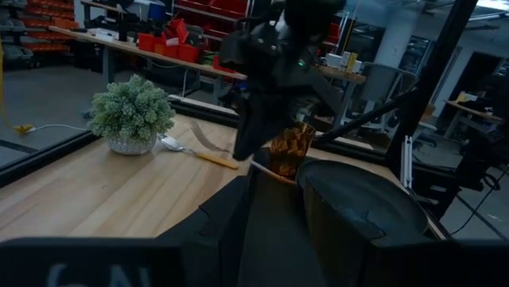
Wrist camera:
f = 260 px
Prompt: How far ahead of the fingertips, along the gripper's axis, is the amber cup, in inches?
Response: 15.6 inches

Prompt: Should the end effector go left or right so it's aligned with the amber cup?
Response: right

